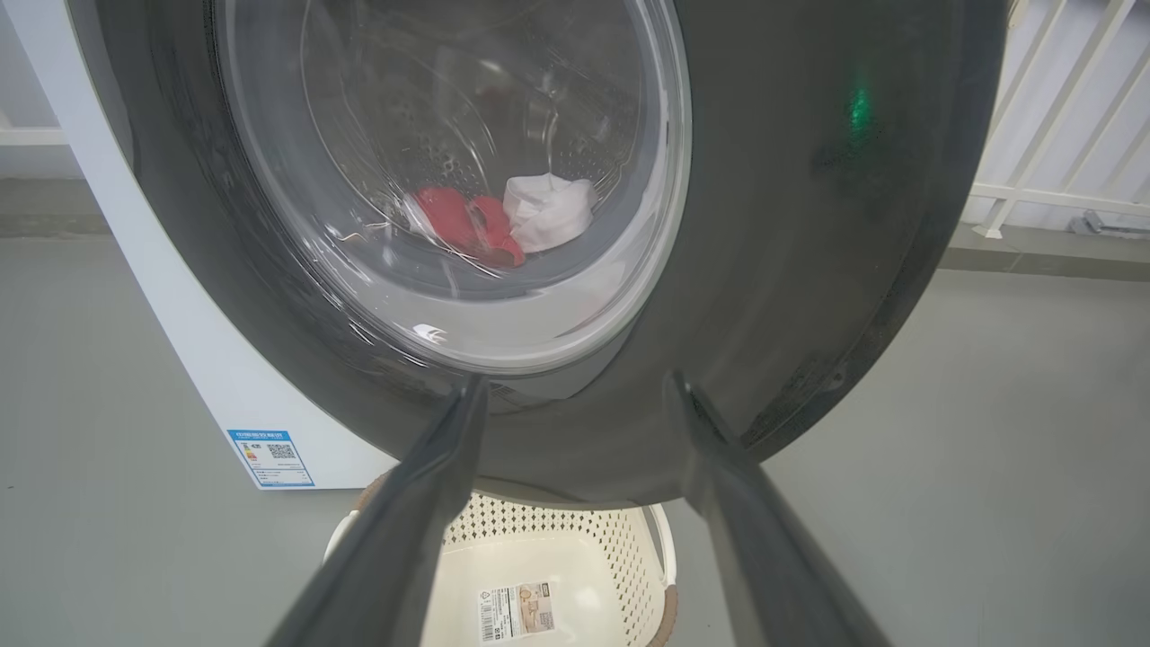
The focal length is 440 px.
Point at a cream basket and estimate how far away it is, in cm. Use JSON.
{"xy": [513, 545], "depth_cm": 51.6}
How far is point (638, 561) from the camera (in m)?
0.433
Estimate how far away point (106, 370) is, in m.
0.715
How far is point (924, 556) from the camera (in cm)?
52.9
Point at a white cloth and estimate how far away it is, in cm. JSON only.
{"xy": [549, 203], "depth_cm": 43.1}
